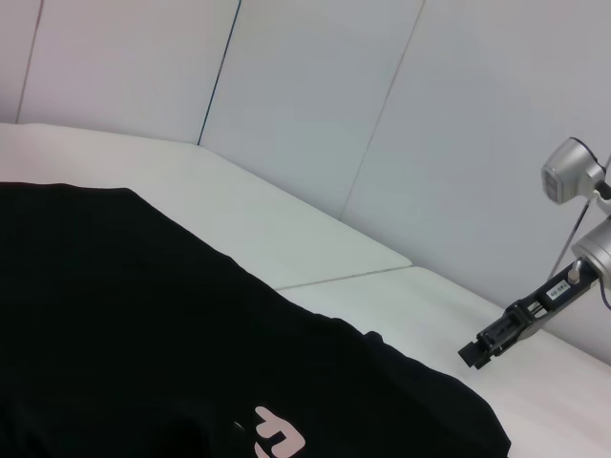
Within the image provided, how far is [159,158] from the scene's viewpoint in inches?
41.27

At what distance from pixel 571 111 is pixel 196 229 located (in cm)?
59.3

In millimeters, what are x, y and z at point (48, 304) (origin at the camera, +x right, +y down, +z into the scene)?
(-205, 60, 481)

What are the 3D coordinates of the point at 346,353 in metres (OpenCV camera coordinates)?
(0.046, 0.117, 0.562)

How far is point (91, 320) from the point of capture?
482 millimetres

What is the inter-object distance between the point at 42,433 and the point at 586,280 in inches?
20.59

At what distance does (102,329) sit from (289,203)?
0.641 m

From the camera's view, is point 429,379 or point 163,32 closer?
point 429,379

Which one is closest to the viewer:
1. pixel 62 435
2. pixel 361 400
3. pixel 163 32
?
pixel 62 435

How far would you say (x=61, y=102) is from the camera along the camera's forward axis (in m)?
1.024

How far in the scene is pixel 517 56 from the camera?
935 mm

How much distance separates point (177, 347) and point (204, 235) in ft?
0.961

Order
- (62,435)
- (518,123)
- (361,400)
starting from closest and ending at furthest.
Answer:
(62,435) < (361,400) < (518,123)

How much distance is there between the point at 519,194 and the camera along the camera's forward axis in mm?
940

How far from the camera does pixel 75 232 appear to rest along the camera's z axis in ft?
2.067

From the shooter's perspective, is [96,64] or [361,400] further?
[96,64]

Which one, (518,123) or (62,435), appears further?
(518,123)

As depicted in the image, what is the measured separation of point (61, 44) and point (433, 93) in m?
0.638

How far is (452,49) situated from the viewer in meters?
0.990

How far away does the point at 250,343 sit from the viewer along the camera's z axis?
0.543 m

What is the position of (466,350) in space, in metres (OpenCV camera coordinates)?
(0.189, 0.134, 0.660)

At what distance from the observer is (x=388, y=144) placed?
41.68 inches

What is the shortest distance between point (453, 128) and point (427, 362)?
19.27 inches
